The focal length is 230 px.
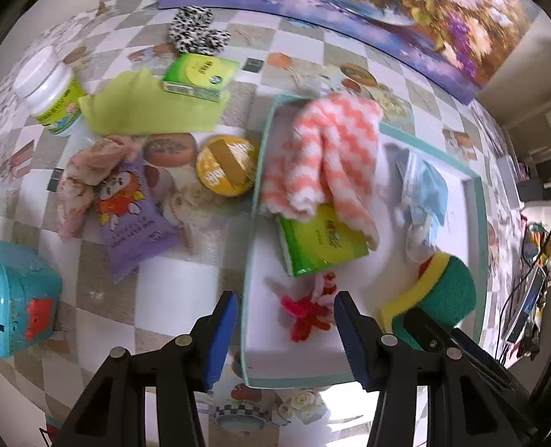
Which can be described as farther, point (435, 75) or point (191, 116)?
point (435, 75)

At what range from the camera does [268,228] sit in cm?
18.4

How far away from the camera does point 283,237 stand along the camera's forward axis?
163 millimetres

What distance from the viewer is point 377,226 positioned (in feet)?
0.66

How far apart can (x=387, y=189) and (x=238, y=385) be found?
0.754 ft

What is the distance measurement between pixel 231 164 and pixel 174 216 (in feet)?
0.20

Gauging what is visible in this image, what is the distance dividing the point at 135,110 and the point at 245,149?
0.13 metres

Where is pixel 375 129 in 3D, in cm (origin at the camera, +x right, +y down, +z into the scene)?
(7.8, -7.6, 15.9)

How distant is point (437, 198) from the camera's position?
0.18 m

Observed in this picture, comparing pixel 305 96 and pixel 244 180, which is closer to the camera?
pixel 244 180

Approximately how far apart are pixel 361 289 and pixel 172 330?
0.540ft

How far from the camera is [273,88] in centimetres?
21.1

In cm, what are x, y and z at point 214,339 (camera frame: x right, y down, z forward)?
(-2.3, 4.3, 7.5)

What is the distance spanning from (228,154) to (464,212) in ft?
0.99

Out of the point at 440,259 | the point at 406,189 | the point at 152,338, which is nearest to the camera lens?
the point at 152,338

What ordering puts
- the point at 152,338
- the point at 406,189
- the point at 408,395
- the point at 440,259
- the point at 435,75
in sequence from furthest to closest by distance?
the point at 435,75
the point at 406,189
the point at 440,259
the point at 152,338
the point at 408,395

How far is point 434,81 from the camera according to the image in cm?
28.5

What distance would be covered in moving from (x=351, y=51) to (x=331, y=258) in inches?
11.77

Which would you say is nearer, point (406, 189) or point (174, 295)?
point (174, 295)

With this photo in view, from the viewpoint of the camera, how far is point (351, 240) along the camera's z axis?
16.6cm

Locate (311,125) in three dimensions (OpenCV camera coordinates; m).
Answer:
(0.026, -0.073, 0.156)

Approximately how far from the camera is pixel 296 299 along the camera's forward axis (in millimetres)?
176

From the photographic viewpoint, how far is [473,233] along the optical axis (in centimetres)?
23.2
